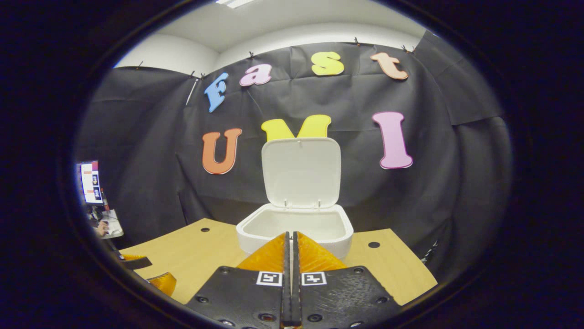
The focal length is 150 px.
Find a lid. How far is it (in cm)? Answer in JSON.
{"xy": [301, 160], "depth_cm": 35.6}
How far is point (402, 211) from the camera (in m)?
0.555
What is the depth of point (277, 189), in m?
0.382
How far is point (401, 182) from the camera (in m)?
0.546
